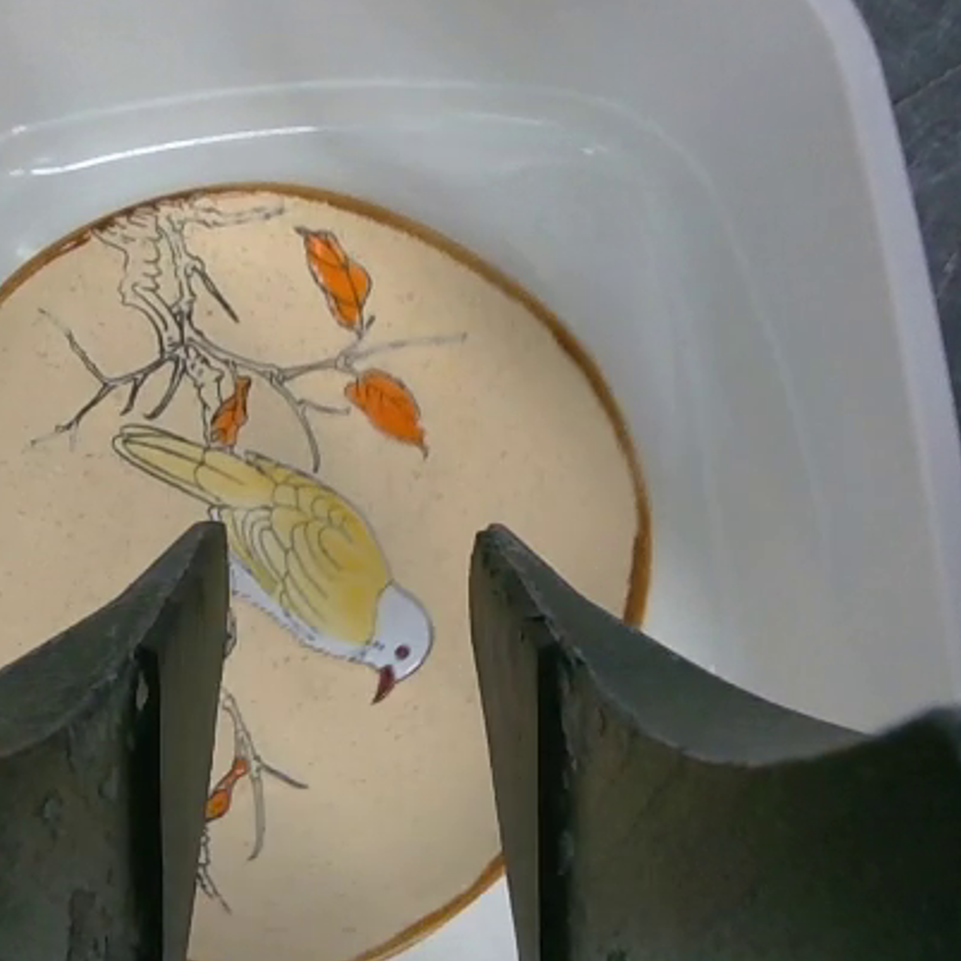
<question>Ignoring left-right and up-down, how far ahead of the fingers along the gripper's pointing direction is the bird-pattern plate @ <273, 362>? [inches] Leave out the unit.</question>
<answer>4.1</answer>
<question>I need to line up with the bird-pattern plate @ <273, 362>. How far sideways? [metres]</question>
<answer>0.021 to the left</answer>
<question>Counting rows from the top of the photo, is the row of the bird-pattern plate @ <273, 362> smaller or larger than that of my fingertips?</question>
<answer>smaller</answer>
